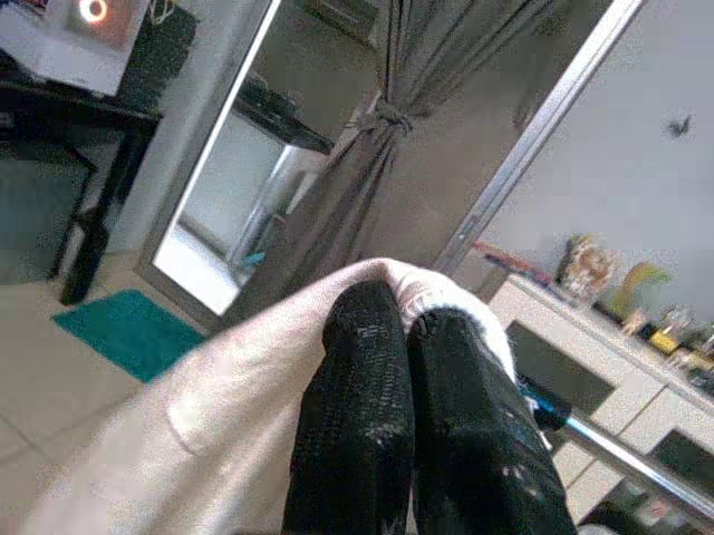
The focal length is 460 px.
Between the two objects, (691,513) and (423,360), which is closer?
(423,360)

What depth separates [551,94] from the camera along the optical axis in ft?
4.18

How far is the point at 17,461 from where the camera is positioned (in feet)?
3.26

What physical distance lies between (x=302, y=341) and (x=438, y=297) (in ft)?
0.13

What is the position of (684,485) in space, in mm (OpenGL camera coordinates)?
(227, -154, -313)

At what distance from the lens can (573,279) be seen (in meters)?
1.21

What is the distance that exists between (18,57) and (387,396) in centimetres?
127.2

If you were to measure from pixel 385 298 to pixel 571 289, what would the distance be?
1245mm

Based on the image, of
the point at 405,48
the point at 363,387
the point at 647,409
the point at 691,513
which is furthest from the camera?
the point at 405,48

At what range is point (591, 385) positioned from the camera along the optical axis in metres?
0.94

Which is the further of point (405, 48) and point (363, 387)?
point (405, 48)

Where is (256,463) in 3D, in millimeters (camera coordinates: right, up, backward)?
(-26, -48, -110)

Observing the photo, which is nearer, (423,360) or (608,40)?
(423,360)

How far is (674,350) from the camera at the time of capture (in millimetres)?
1103

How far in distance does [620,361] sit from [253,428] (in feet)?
3.24

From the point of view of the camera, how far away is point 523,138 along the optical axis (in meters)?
1.32

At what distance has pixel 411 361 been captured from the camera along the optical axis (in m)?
0.07

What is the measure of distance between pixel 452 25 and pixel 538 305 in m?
0.75

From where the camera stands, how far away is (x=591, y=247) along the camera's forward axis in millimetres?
1238

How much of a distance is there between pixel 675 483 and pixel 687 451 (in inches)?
31.41

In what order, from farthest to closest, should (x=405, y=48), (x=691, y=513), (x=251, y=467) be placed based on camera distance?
(x=405, y=48) → (x=691, y=513) → (x=251, y=467)

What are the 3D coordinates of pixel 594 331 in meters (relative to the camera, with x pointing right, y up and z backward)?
(0.479, -0.134, -0.918)

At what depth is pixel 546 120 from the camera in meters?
1.29
